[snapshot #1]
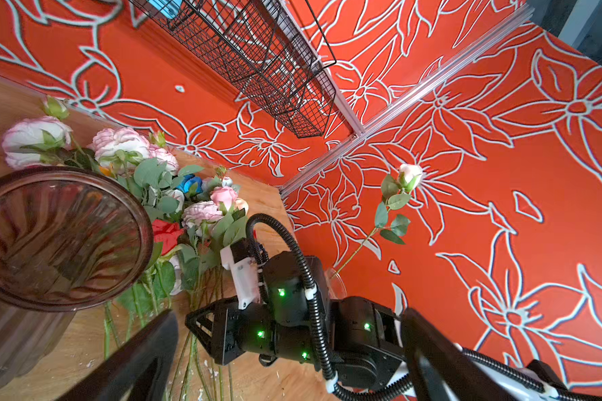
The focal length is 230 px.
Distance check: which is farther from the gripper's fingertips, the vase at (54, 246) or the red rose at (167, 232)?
The red rose.

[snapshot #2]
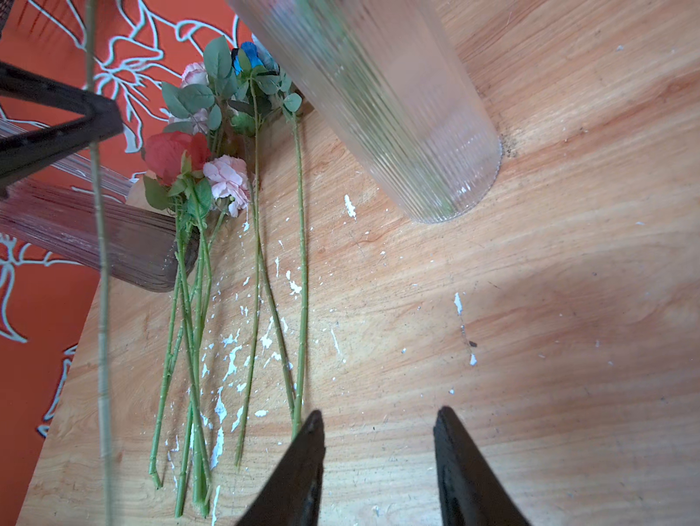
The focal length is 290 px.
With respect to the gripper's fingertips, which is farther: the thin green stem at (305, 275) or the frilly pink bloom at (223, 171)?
The frilly pink bloom.

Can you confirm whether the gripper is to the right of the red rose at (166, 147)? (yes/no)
Yes.

